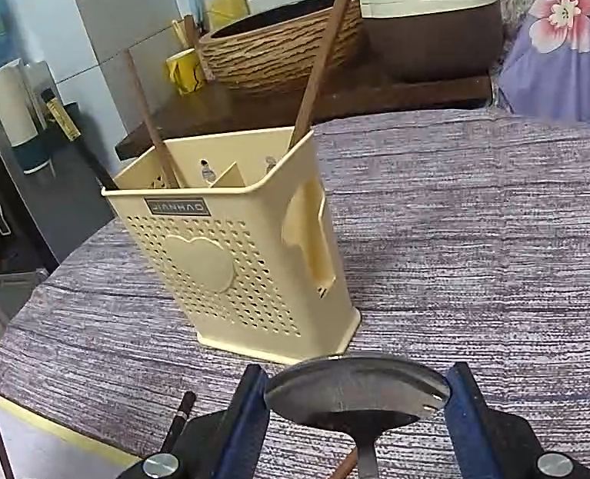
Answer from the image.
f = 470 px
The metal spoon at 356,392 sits 114 millimeters from the camera.
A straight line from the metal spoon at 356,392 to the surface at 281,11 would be 1127 millimeters long.
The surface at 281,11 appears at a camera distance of 1069 millimeters.
